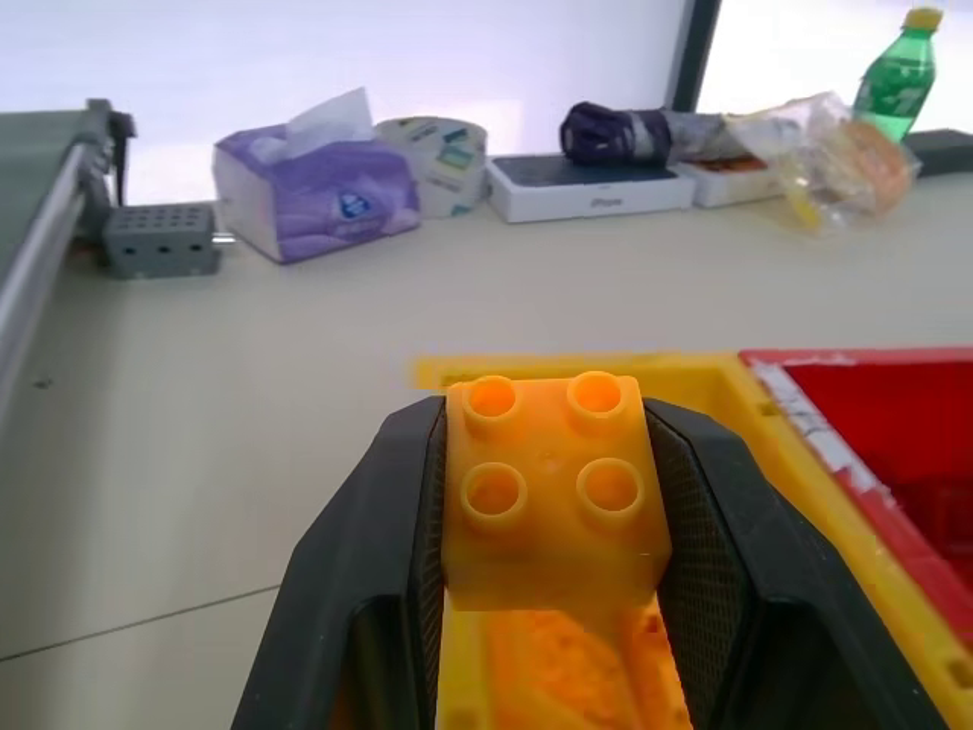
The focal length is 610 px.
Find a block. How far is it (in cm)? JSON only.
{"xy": [555, 520], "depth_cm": 8.0}
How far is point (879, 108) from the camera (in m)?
0.60
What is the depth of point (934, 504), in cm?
23.3
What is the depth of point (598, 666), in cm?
17.4
